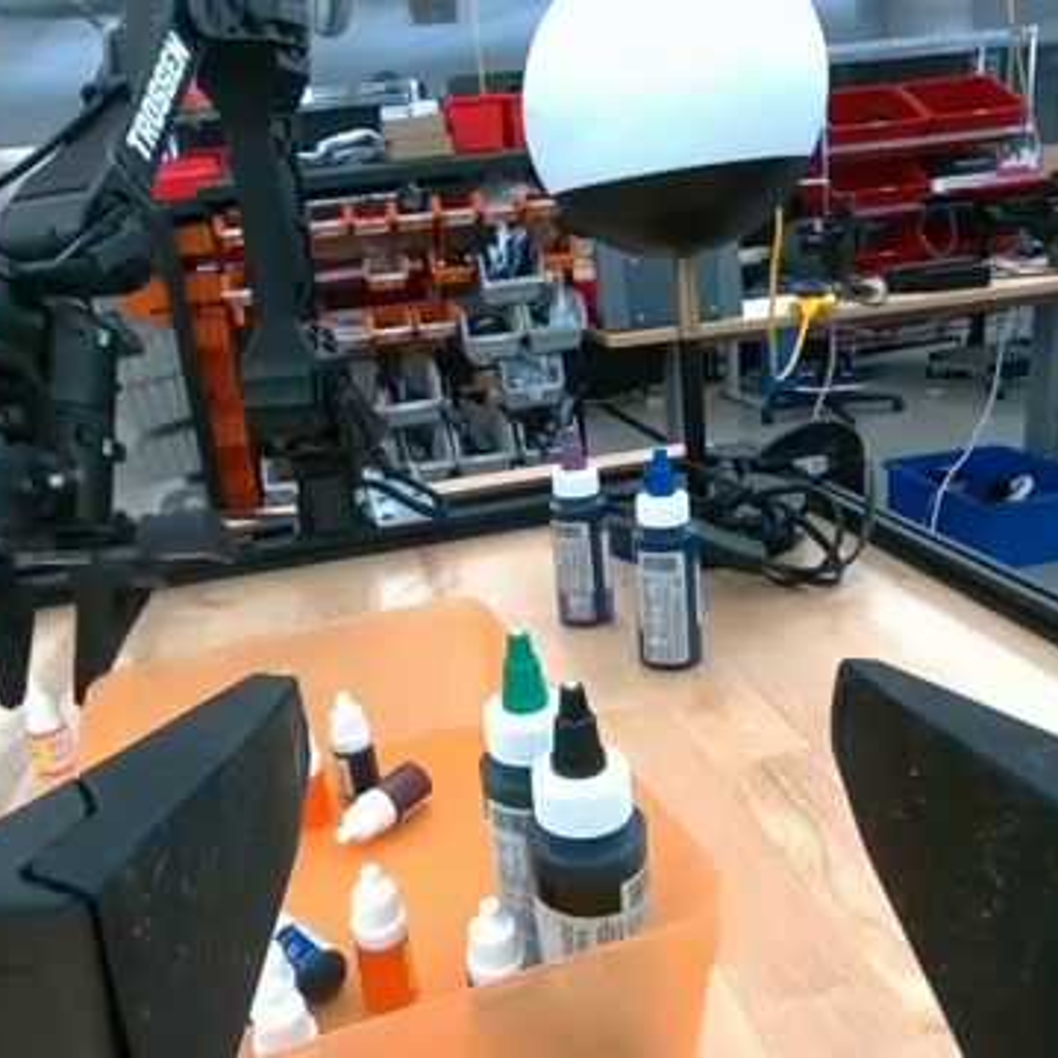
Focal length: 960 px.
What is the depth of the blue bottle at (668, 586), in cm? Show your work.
Actual size ≈ 11.2 cm
Edge pixels: (668, 459), (668, 668)
Apparent size = 668 − 459 = 209 px
Depth = focal length × actual size ÷ apparent size = 960 × 11.2 ÷ 209 = 51.4 cm
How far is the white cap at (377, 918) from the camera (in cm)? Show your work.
Actual size ≈ 2.5 cm
Edge pixels: (377, 865), (377, 950)
Apparent size = 950 − 865 = 85 px
Depth = focal length × actual size ÷ apparent size = 960 × 2.5 ÷ 85 = 28.2 cm
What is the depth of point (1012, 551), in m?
2.514
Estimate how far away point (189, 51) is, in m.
0.594
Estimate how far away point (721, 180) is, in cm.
57.6
